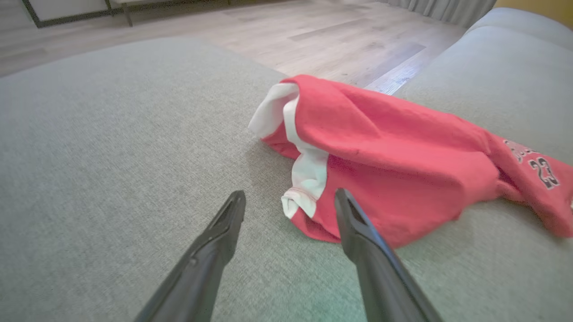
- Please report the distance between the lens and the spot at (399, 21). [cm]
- 217.9 cm
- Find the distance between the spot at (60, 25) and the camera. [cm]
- 136.6 cm
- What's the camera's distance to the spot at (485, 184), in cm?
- 15.3 cm
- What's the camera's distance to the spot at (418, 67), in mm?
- 1411 mm
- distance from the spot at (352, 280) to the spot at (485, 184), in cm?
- 11.8 cm
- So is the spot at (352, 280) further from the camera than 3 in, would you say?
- yes
